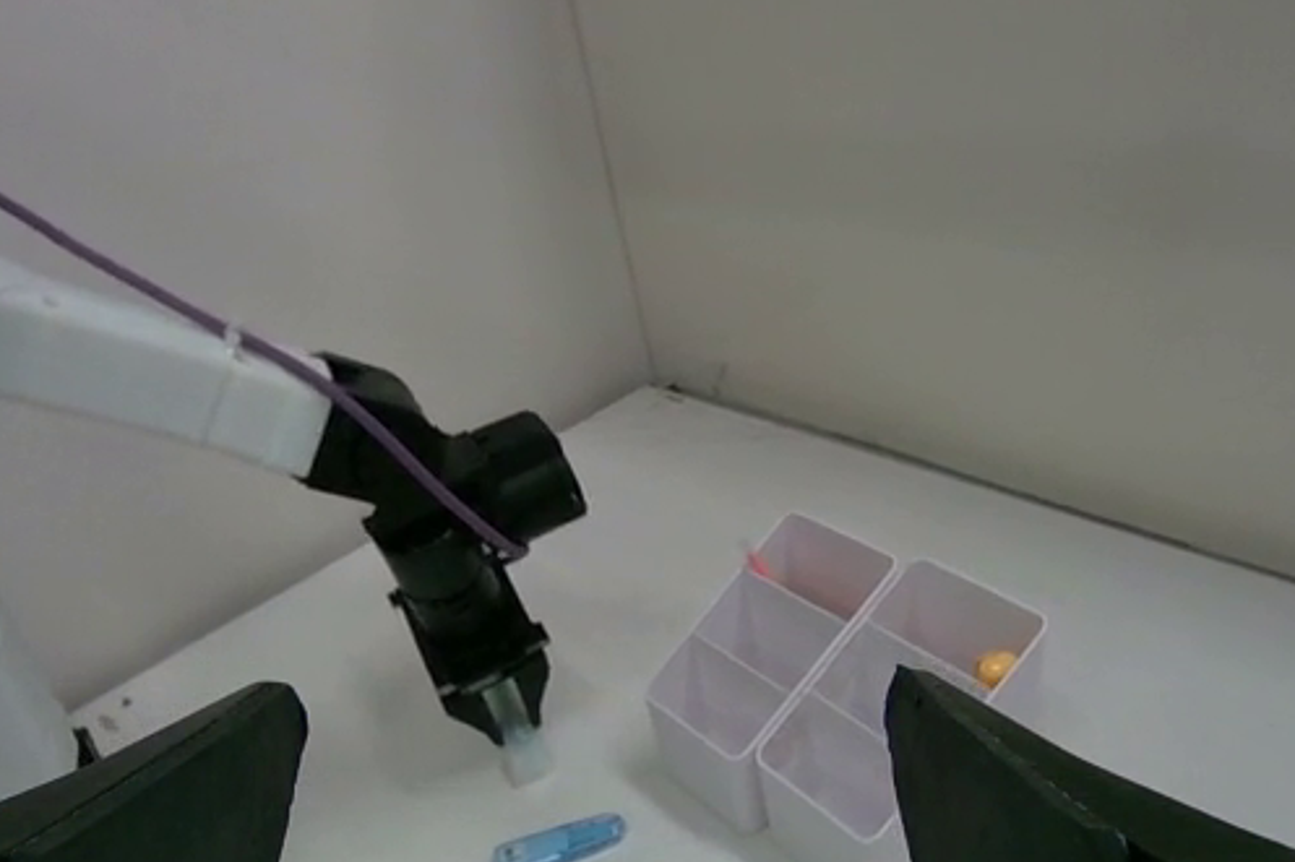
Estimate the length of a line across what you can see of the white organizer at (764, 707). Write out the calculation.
Physical span ≈ 19.3 cm
Edges: (754, 829), (929, 564)
Span in pixels = √((929 − 754)² + (829 − 564)²) = 318 px
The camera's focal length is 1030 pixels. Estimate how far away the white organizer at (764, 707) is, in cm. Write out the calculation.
Distance from the camera = focal length × physical span / span in pixels = 1030 × 19.3 / 318 = 62.5 cm
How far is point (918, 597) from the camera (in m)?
0.63
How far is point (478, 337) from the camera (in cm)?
107.0
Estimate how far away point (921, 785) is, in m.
0.13
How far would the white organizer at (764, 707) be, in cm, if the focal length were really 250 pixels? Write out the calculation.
Distance from the camera = focal length × physical span / span in pixels = 250 × 19.3 / 318 = 15.2 cm
